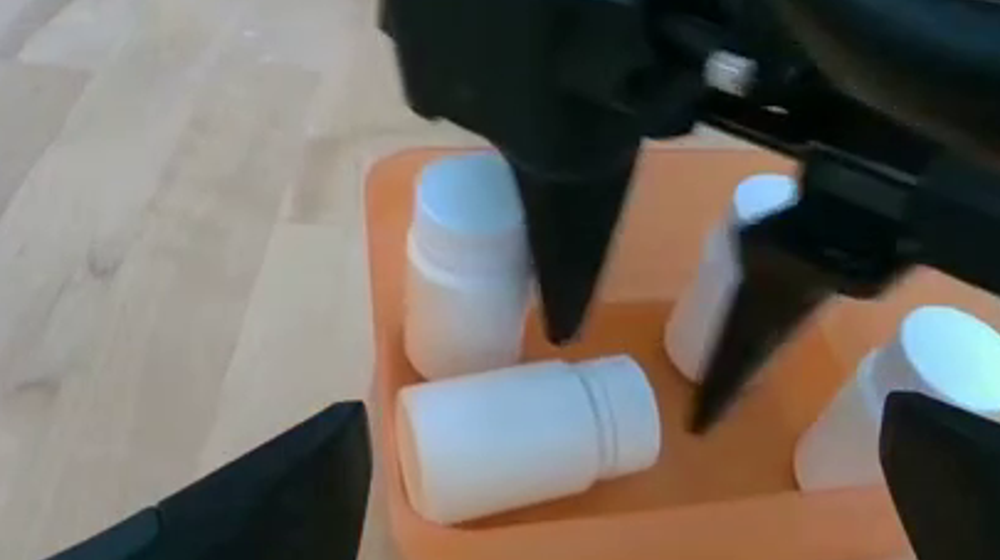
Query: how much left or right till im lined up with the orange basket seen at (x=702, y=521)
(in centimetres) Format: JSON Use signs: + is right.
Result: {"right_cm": 3.0}
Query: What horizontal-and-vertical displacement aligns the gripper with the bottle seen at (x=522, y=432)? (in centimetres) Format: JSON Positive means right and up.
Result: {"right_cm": -1.7, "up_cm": -5.7}
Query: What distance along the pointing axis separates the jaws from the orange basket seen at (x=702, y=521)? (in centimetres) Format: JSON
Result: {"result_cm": 7.7}
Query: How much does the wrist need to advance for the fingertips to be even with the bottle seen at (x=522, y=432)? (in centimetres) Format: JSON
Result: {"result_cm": 9.4}
